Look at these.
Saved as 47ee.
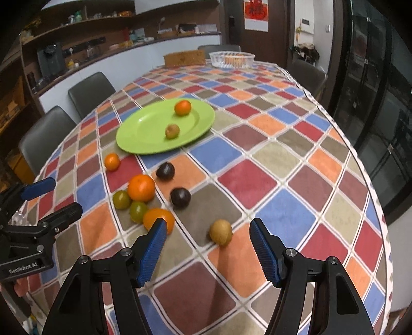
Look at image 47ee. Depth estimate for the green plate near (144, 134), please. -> The camera is separated from the green plate near (144, 134) by 12.3 inches.
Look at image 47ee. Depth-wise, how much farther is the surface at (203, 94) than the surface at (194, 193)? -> The depth gap between the surface at (194, 193) and the farther surface at (203, 94) is 8.9 inches.
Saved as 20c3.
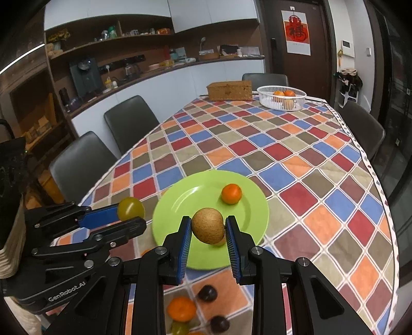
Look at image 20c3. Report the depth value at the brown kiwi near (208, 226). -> The camera is separated from the brown kiwi near (208, 226) by 4.3 inches.
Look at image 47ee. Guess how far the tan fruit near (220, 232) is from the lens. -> The distance between the lens and the tan fruit near (220, 232) is 6.2 inches.
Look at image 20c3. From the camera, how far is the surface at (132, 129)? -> The surface at (132, 129) is at a depth of 38.7 inches.
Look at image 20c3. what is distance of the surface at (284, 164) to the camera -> The photo places the surface at (284, 164) at a depth of 14.7 inches.
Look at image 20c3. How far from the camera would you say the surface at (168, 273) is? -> The range from the camera to the surface at (168, 273) is 2.5 inches.
